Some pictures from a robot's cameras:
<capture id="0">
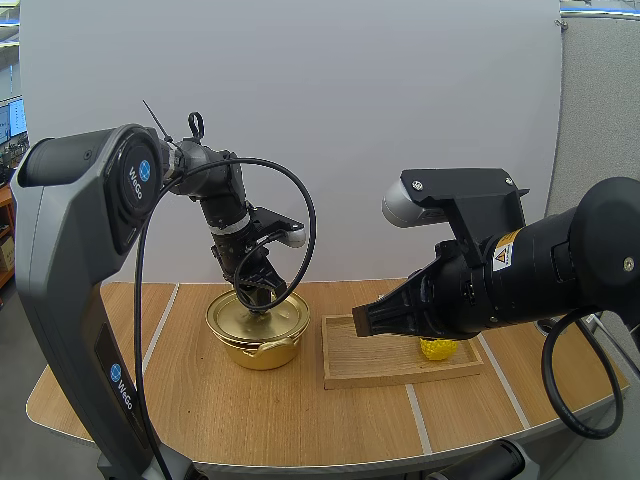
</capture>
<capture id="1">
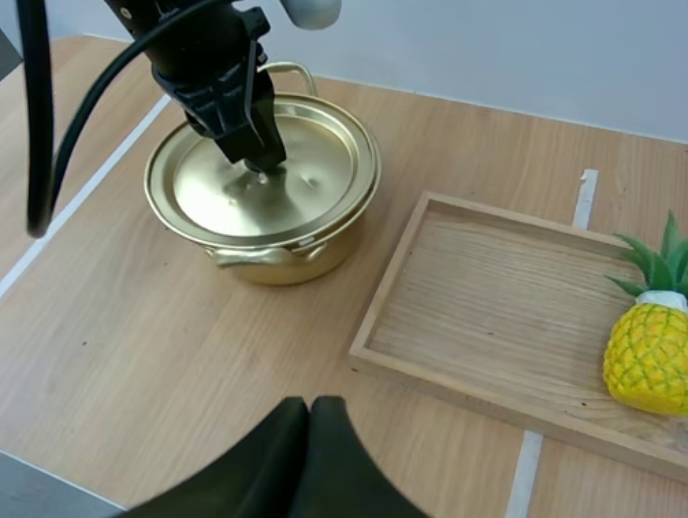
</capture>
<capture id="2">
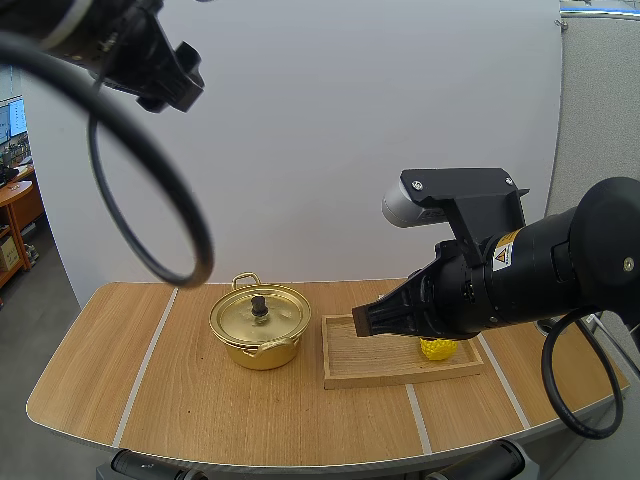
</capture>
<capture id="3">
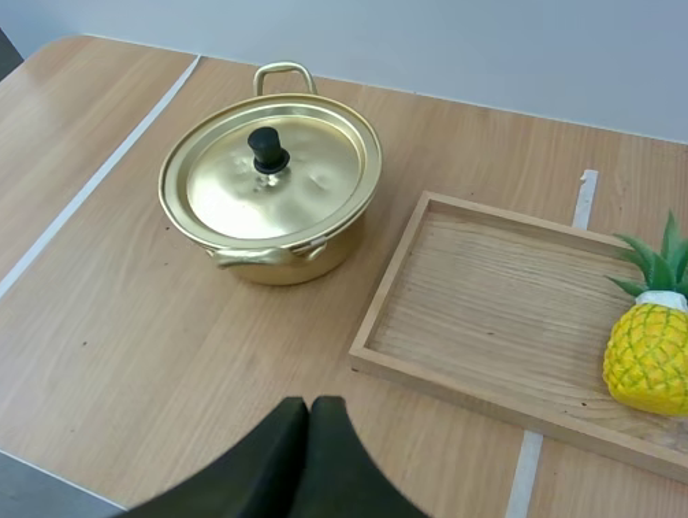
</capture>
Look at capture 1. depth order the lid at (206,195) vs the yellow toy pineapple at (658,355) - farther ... the lid
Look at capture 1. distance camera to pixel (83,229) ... 49 centimeters
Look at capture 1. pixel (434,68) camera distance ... 52 centimeters
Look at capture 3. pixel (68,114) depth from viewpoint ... 60 centimeters
